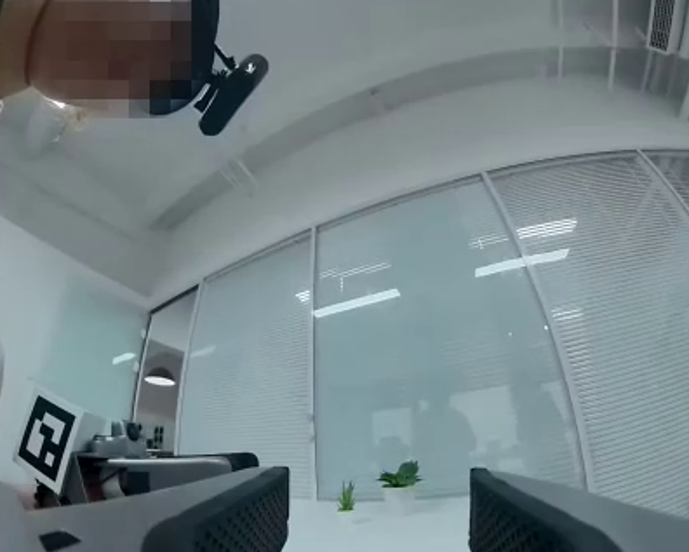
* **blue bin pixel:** Not found.
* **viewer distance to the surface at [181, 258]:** 2506 millimetres.
